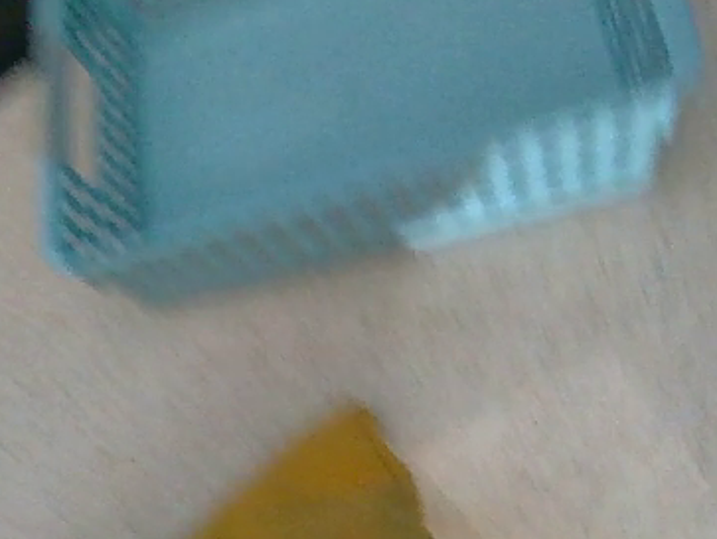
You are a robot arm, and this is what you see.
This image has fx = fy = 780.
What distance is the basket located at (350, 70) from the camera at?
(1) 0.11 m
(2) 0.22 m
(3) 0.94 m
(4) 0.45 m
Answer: (4)
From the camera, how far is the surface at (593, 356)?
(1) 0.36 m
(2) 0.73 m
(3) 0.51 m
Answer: (1)
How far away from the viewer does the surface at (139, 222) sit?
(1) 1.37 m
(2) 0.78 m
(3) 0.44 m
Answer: (3)
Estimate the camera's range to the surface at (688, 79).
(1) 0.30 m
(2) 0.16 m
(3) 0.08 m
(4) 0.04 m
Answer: (1)
